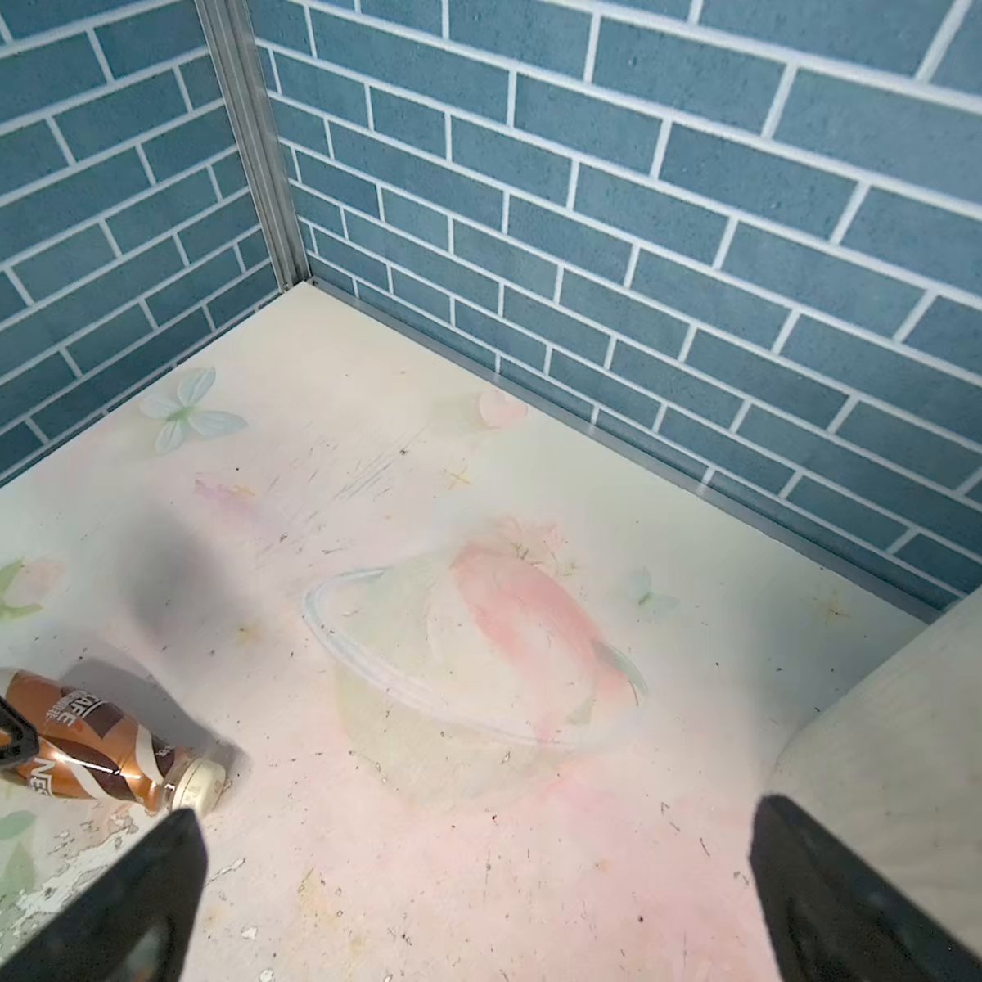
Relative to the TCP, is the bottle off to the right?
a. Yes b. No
b
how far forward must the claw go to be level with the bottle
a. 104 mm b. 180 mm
b
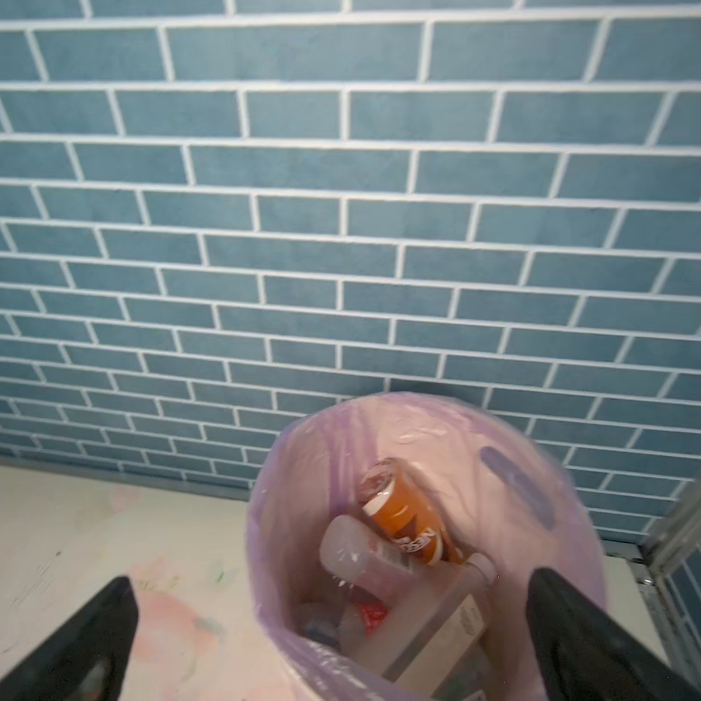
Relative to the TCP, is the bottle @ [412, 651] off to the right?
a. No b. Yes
b
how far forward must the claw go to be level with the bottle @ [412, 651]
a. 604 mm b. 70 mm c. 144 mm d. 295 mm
c
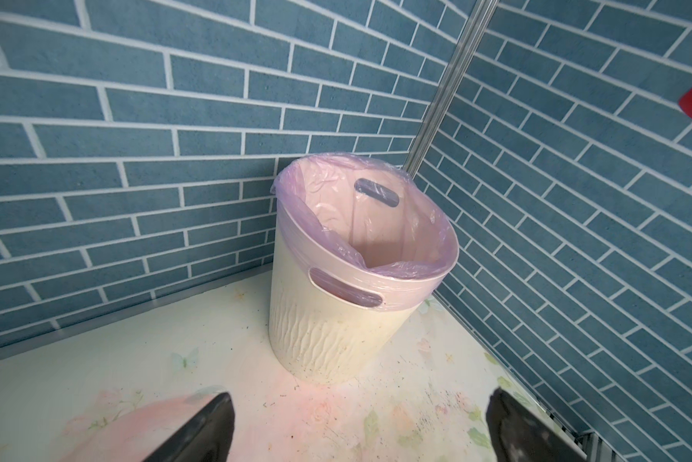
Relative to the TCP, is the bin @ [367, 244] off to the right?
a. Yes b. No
a
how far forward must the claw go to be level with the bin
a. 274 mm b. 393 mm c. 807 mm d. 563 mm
b
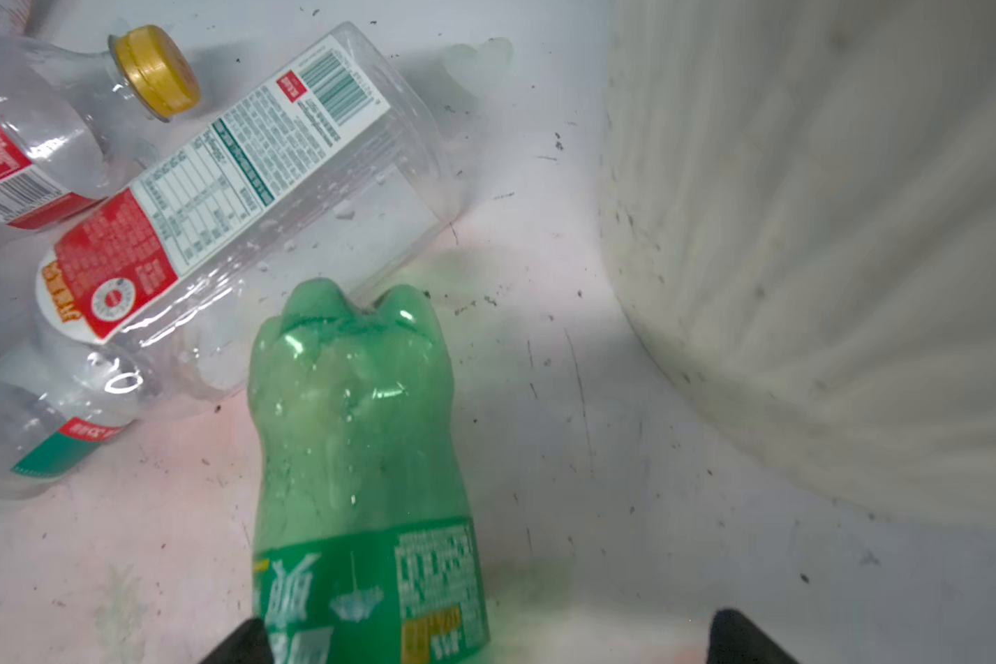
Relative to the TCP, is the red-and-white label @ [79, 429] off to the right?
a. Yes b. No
b
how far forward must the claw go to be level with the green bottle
13 mm
